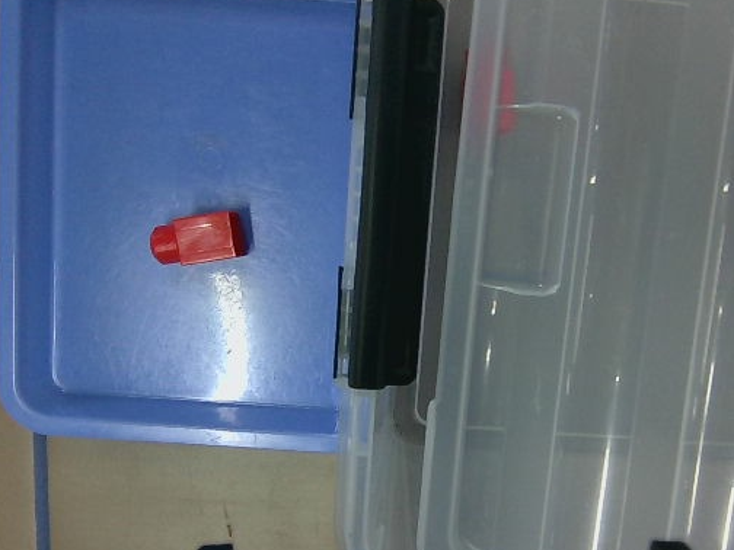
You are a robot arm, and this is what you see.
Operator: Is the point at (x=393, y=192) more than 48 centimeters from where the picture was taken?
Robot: no
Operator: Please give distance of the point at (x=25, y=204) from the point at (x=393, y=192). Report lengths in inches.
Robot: 11.3
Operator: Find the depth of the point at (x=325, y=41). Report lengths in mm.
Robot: 467
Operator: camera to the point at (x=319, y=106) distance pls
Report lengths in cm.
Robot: 47.0
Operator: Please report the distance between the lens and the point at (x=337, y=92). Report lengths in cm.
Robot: 46.9
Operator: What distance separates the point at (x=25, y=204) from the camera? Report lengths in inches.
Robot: 18.2
